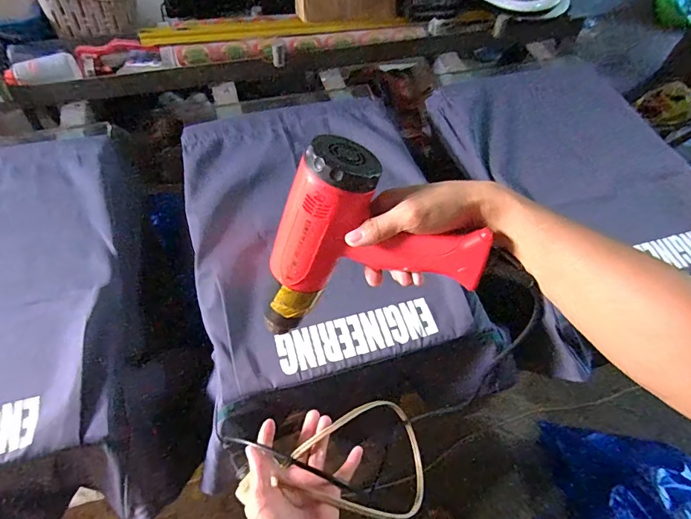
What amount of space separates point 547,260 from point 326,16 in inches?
34.21

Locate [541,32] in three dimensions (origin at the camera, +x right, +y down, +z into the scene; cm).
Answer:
(52.5, -60.9, 112.3)

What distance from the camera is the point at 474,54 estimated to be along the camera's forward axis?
3.479 ft

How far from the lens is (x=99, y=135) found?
0.834 m

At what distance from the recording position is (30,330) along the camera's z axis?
631 millimetres

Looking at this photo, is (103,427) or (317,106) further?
(317,106)

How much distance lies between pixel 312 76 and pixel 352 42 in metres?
0.130

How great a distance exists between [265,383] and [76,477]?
1.206 feet

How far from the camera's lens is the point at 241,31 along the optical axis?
966 millimetres

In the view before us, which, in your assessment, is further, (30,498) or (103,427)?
(30,498)

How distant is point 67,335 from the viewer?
61.7cm

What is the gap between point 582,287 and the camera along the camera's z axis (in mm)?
334

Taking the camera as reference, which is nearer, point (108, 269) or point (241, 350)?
point (241, 350)

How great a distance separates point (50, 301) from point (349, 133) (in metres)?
0.622

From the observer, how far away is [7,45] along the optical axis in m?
0.933

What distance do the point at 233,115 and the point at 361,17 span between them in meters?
0.399

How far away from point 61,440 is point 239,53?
32.39 inches

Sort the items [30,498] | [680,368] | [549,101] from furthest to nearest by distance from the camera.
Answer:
1. [549,101]
2. [30,498]
3. [680,368]

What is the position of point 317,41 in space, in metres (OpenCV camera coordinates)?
(-0.065, -0.512, 0.983)

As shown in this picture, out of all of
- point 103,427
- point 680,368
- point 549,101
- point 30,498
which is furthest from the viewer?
point 549,101

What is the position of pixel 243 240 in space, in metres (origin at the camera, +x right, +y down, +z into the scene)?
(-0.169, -0.032, 0.694)

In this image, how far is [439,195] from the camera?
14.45 inches

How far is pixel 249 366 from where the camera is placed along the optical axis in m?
0.586
